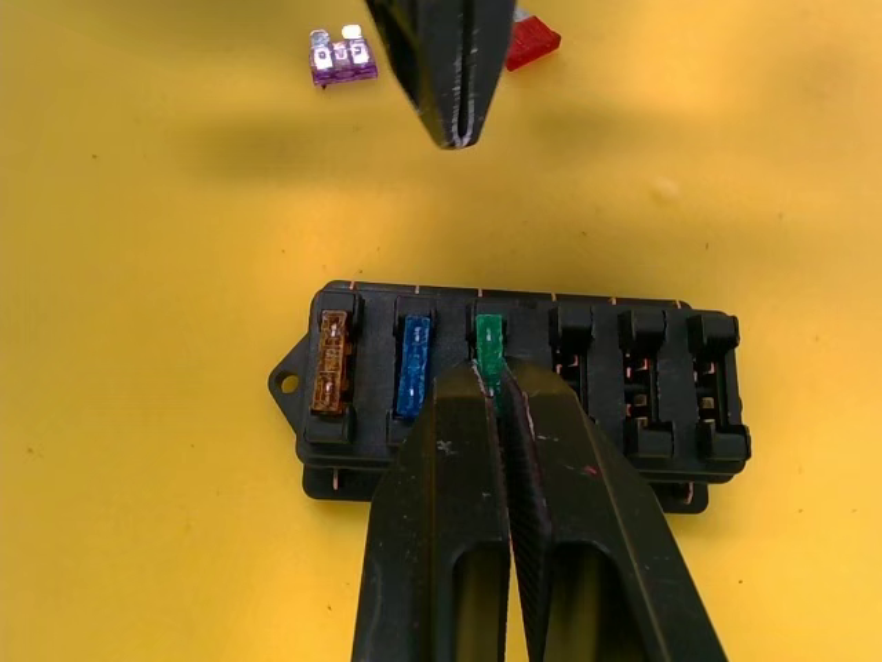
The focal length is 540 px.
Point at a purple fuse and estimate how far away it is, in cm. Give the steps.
Position in the image: (345, 61)
Edges: (310, 60), (370, 49)
Size in the image = √((370 − 310)² + (60 − 49)²) = 61 px
Actual size ≈ 1.8 cm
Distance from the camera = focal length × actual size / size in the image = 540 × 1.8 / 61 = 15.9 cm
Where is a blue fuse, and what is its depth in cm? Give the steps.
Position in the image: (415, 345)
Edges: (408, 418), (419, 315)
Size in the image = √((419 − 408)² + (418 − 315)²) = 104 px
Actual size ≈ 2.1 cm
Distance from the camera = focal length × actual size / size in the image = 540 × 2.1 / 104 = 10.9 cm
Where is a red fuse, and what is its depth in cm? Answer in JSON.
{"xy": [534, 40], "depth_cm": 16.1}
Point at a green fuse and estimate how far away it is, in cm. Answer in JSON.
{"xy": [488, 324], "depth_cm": 10.8}
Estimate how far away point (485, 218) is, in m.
0.148
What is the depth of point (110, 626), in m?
0.115
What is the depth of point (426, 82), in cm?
9.2
